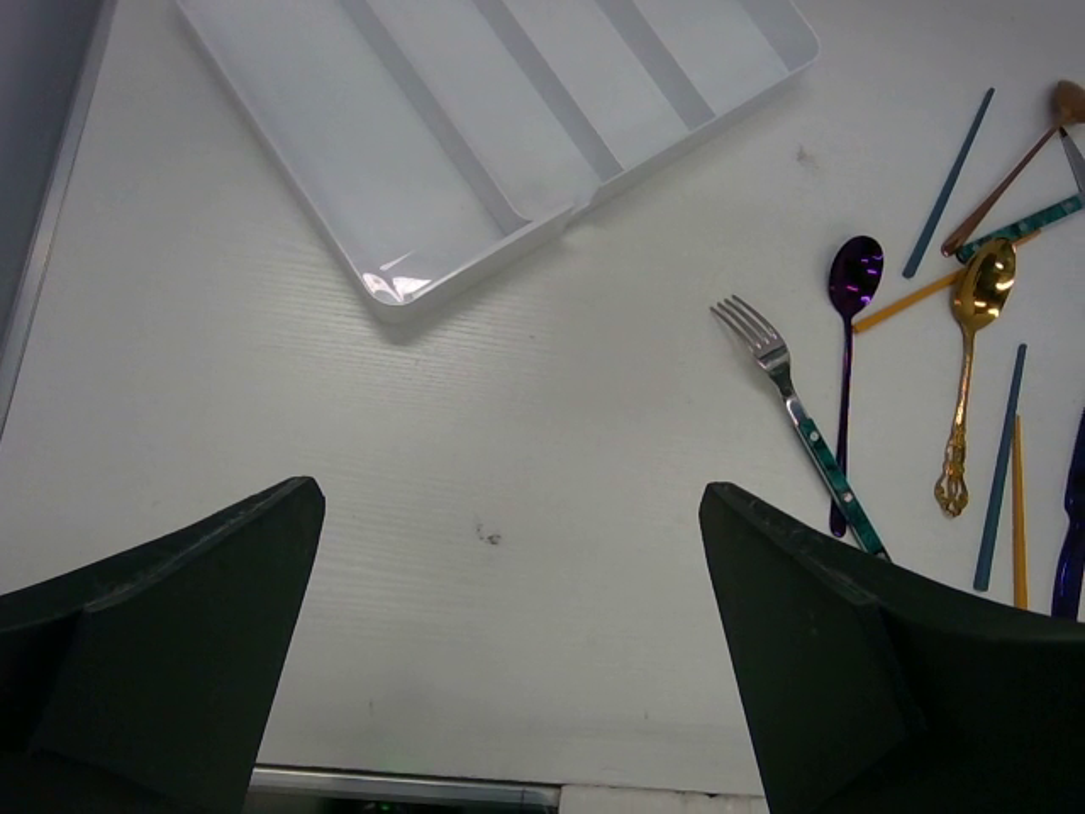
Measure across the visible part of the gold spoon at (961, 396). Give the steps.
Physical span ≈ 19.1 cm
Edge pixels: (939, 503), (994, 239)
Span in the image = √((994 − 939)² + (503 − 239)²) = 270 px
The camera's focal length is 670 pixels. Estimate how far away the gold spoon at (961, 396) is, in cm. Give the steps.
Depth = focal length × physical span / span in the image = 670 × 19.1 / 270 = 47.4 cm
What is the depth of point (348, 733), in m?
0.375
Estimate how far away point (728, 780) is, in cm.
40.4
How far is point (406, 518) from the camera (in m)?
0.398
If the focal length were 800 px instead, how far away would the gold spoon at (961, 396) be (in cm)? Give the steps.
Depth = focal length × physical span / span in the image = 800 × 19.1 / 270 = 56.6 cm
